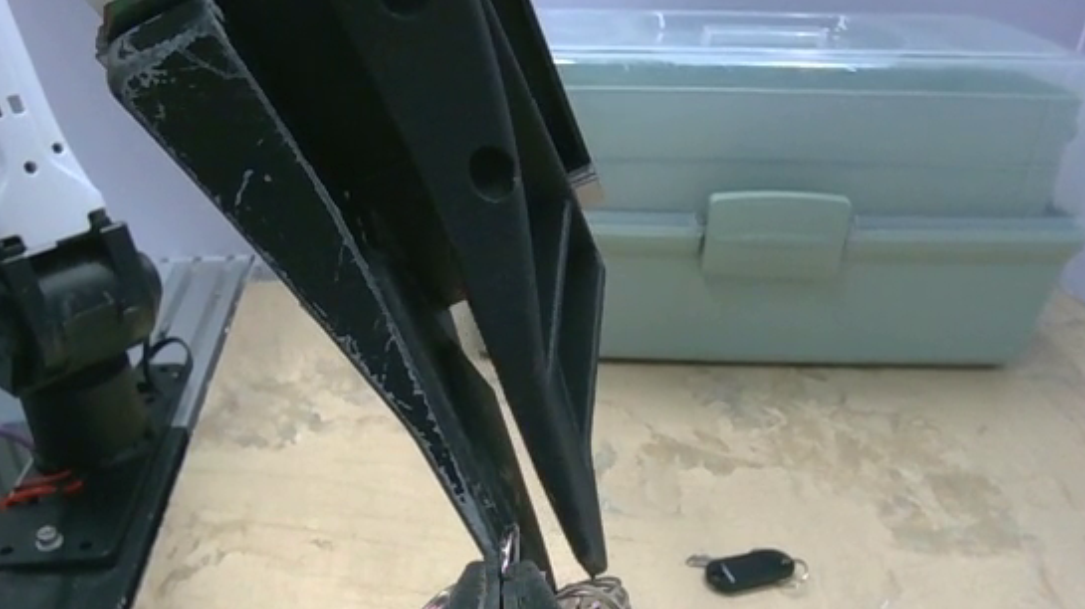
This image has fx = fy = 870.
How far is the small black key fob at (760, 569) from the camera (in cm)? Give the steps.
Physical size ~ 5.0 cm
Edge pixels: (706, 578), (796, 564)
Size in pixels = sqrt((796 - 706)**2 + (578 - 564)**2) = 91 px
Depth = focal length * physical size / size in pixels = 870 * 5.0 / 91 = 47.8 cm
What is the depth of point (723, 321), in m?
0.603
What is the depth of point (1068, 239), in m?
0.557
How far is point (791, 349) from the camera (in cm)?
61.7
